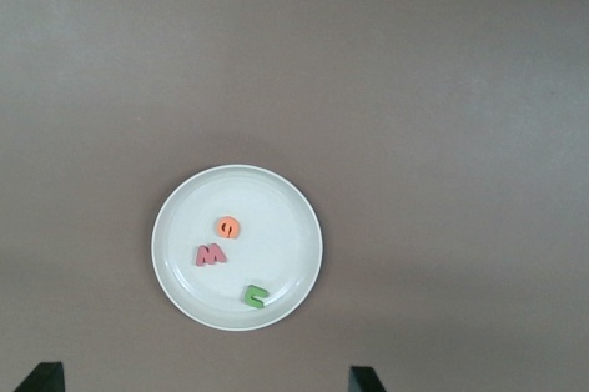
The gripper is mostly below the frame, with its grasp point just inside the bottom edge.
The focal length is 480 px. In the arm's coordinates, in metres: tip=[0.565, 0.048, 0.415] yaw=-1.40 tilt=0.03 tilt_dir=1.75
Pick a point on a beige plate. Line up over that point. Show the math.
Beige plate: at (179, 226)
Where the gripper would land: (240, 210)
Offset right in the picture ≈ -0.073 m
Offset up in the picture ≈ -0.018 m
Picture right, in the arm's axes = (cos(yaw), sin(yaw)) = (cos(-1.40), sin(-1.40)) = (0.170, -0.985)
Picture up, in the arm's axes = (-sin(yaw), cos(yaw)) = (0.985, 0.170)
Move = offset right × picture right + offset up × picture up = -0.073 × (0.170, -0.985) + (-0.018) × (0.985, 0.170) = (-0.030, 0.069) m
Goal = tip + move = (0.565, 0.048) + (-0.030, 0.069) = (0.535, 0.117) m
Length of the move = √((-0.030)² + 0.069²) = 0.075 m
Already lined up (within 0.02 m)? 0.075 ≥ 0.02, so no
